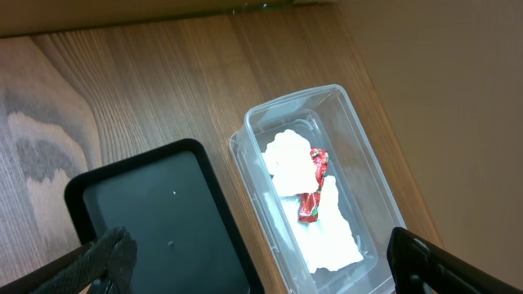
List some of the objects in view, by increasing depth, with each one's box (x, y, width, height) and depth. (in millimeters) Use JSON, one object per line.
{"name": "black tray", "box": [65, 139, 198, 155], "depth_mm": 401}
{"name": "red candy wrapper", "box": [298, 148, 31, 75], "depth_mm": 440}
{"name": "crumpled white tissue", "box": [262, 130, 57, 67], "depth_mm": 453}
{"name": "crumpled white tissue", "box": [280, 176, 83, 98], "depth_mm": 459}
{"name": "clear plastic container", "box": [230, 85, 175, 209], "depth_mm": 491}

